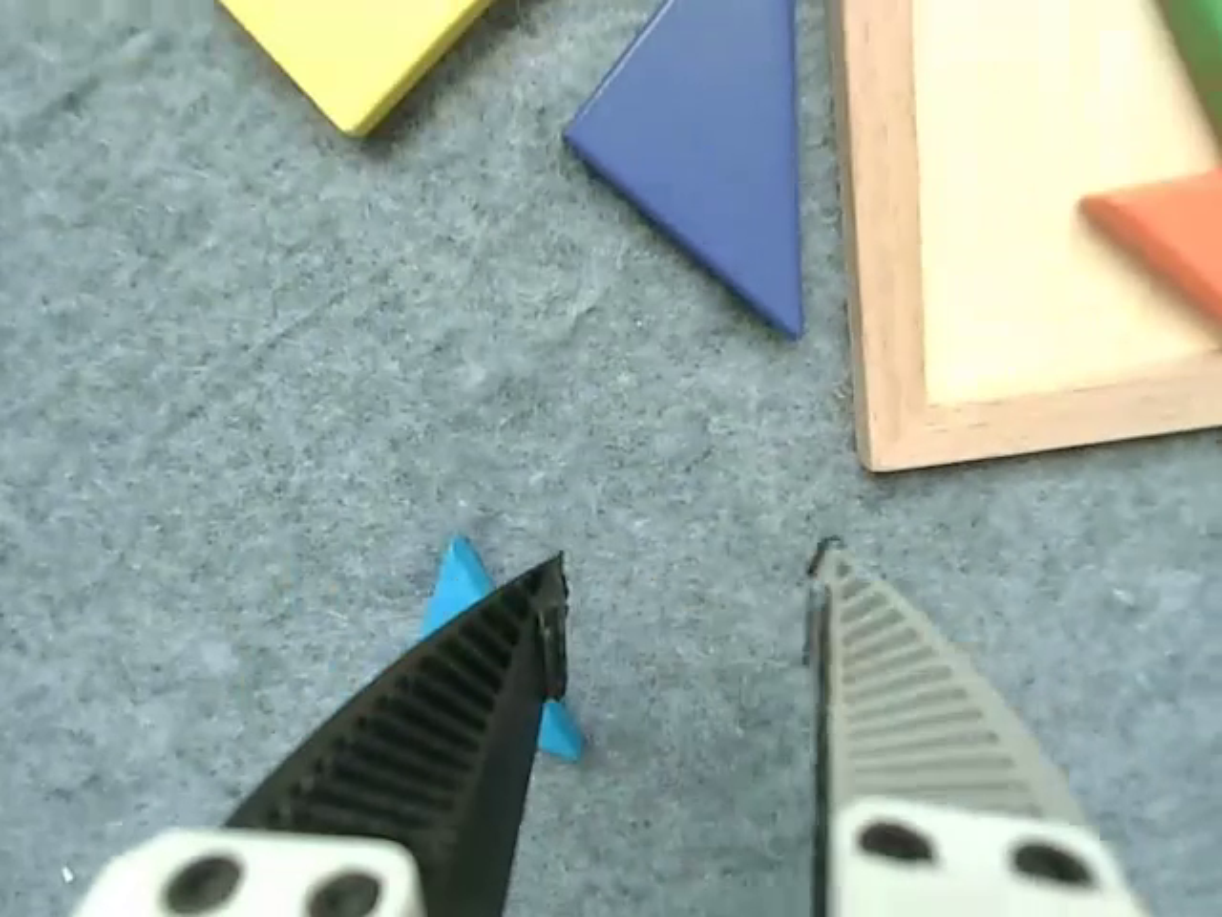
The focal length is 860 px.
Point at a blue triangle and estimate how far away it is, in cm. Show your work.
Pixel: (690, 125)
Edge pixels: (597, 173), (798, 167)
Apparent size = sqrt((798 - 597)^2 + (173 - 167)^2) = 201 px
Real size ≈ 3.1 cm
Depth = focal length * real size / apparent size = 860 * 3.1 / 201 = 13.3 cm
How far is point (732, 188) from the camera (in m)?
0.133
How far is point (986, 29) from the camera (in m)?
0.125
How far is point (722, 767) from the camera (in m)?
0.171
